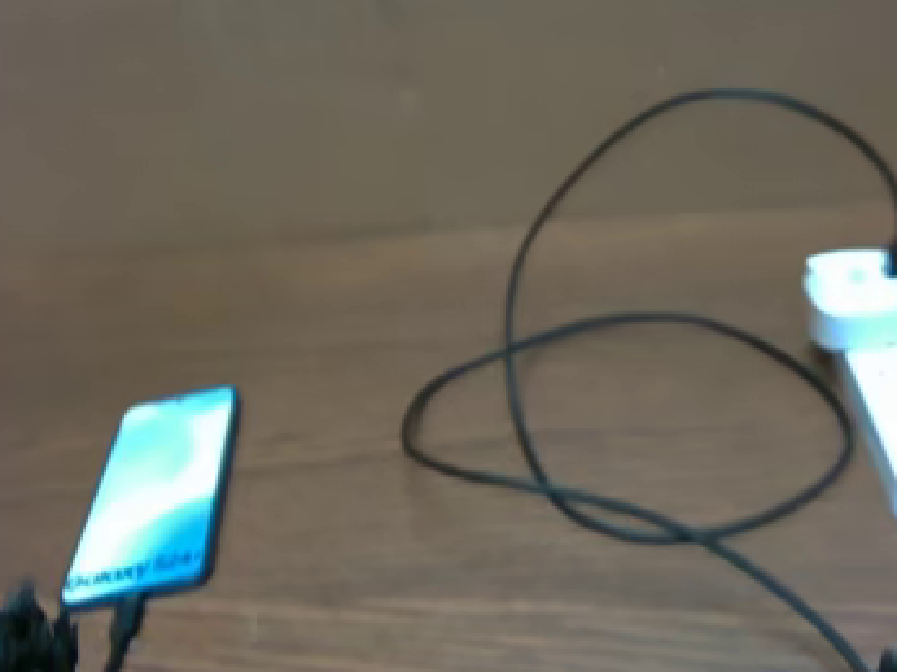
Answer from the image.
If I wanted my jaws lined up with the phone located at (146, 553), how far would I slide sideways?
Left 18.3 cm
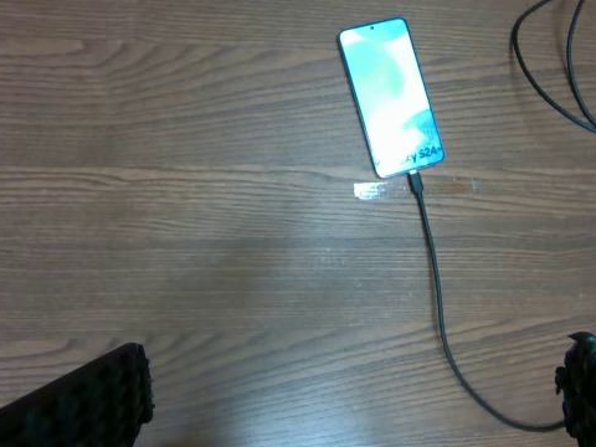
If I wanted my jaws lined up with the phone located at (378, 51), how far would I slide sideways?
Right 3.4 cm
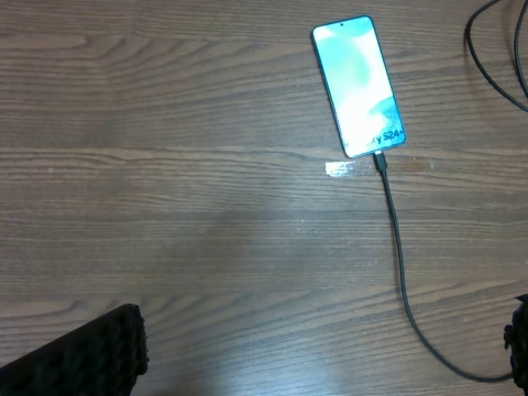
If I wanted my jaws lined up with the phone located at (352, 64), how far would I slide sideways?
Right 4.0 cm
